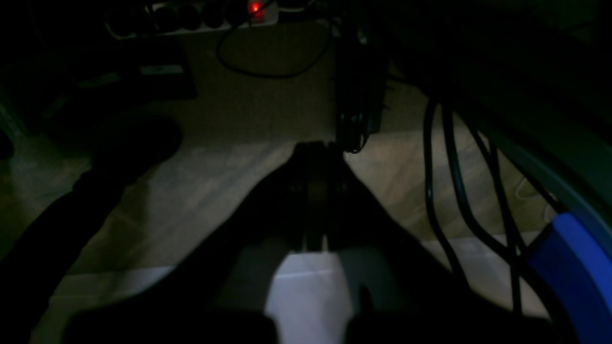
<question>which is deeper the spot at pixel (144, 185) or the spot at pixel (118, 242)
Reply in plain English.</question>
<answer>Comparing the spot at pixel (144, 185) with the spot at pixel (118, 242), the object at greater depth is the spot at pixel (118, 242).</answer>
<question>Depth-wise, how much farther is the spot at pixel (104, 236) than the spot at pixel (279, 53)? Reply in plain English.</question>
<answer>The spot at pixel (104, 236) is more remote from the camera than the spot at pixel (279, 53) by 0.370 m.</answer>
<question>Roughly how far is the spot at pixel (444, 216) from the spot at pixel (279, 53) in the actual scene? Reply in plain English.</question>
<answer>distance from the spot at pixel (444, 216) to the spot at pixel (279, 53) is roughly 0.904 m</answer>
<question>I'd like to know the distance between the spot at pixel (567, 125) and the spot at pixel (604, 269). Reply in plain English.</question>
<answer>As the crow flies, the spot at pixel (567, 125) to the spot at pixel (604, 269) is 0.071 m.</answer>
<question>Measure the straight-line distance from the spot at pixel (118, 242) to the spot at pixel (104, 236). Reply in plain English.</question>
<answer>Straight-line distance, the spot at pixel (118, 242) to the spot at pixel (104, 236): 0.052 m.</answer>
